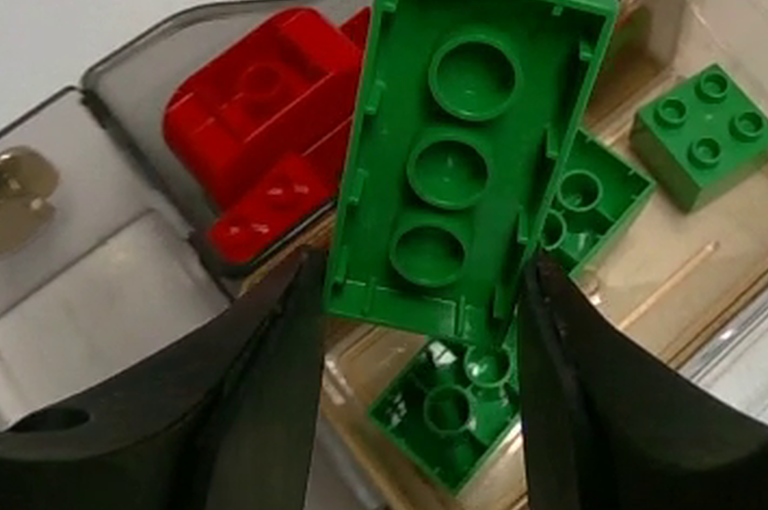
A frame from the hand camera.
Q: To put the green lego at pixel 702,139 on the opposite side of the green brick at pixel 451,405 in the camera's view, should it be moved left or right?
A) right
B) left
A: B
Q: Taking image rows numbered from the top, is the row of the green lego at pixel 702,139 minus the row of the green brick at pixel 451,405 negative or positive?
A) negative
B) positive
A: A
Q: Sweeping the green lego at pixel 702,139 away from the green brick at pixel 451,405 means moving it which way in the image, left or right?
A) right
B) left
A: A
